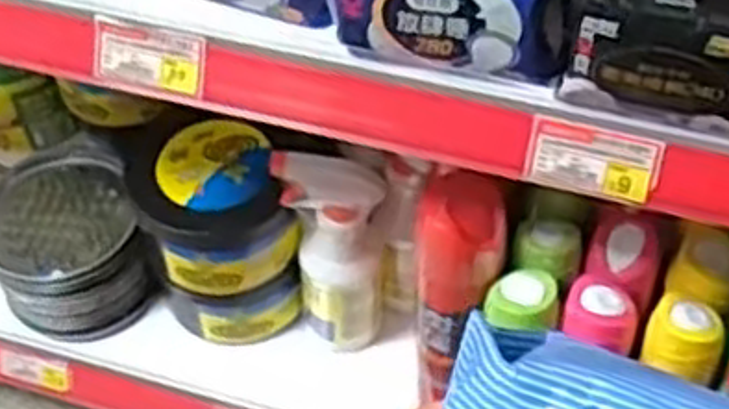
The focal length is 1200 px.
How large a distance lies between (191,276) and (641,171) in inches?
16.57

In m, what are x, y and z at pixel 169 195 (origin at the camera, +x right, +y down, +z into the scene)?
(-0.151, -0.007, 0.928)

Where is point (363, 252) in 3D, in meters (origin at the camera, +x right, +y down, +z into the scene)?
(-0.001, 0.038, 0.950)

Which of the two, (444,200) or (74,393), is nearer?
(444,200)

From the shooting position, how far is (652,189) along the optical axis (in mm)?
665

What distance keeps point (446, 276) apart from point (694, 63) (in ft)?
0.830

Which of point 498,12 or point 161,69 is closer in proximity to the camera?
point 498,12

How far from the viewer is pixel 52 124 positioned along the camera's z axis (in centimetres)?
117.5

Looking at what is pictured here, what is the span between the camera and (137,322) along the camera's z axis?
1.063 meters

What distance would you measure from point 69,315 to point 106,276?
57mm

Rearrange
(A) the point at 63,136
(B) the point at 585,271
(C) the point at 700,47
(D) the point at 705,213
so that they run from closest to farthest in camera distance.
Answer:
(C) the point at 700,47
(D) the point at 705,213
(B) the point at 585,271
(A) the point at 63,136

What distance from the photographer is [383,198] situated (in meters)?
0.951

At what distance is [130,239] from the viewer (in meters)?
1.010

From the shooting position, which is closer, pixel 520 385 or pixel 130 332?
pixel 520 385

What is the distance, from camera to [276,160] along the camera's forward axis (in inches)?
35.01

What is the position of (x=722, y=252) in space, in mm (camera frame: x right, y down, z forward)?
(245, 33, 815)

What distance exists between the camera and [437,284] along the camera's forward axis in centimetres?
80.5

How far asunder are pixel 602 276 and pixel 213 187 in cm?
31.2

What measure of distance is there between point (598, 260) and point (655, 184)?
167 millimetres

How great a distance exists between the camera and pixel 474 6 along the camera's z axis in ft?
2.101

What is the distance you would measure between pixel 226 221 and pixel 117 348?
0.206 meters

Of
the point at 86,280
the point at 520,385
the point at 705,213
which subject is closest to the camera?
the point at 520,385

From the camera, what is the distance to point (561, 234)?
0.820 meters
